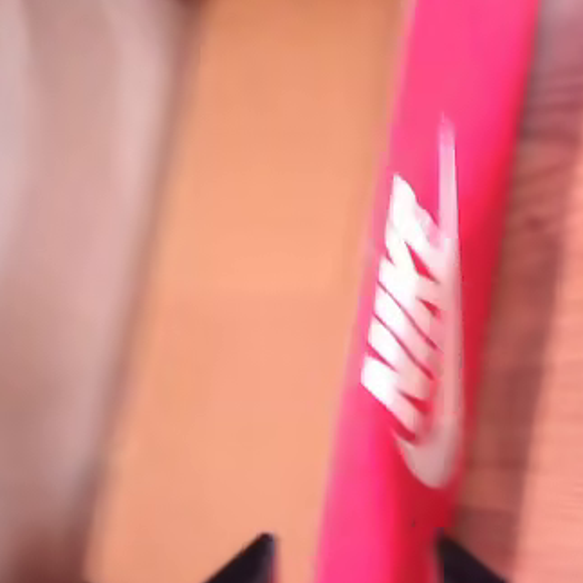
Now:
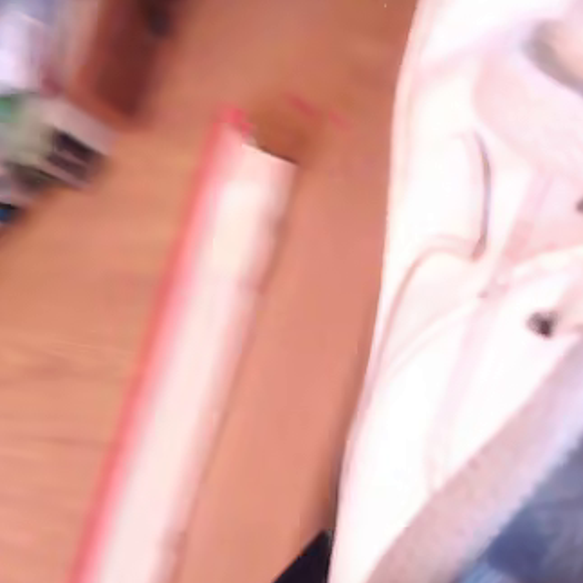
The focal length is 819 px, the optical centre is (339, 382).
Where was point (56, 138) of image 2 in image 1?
out of view
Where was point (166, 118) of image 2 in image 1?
out of view
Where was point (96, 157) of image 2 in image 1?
out of view
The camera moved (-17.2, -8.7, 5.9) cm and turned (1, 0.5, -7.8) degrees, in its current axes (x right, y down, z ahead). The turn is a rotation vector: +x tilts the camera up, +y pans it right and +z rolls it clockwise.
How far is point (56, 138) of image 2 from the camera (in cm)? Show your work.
Same point in image 1: out of view, so can't triangulate
Depth ≈ 60.0 cm
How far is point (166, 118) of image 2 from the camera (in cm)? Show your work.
Same point in image 1: out of view, so can't triangulate
Depth ≈ 59.8 cm
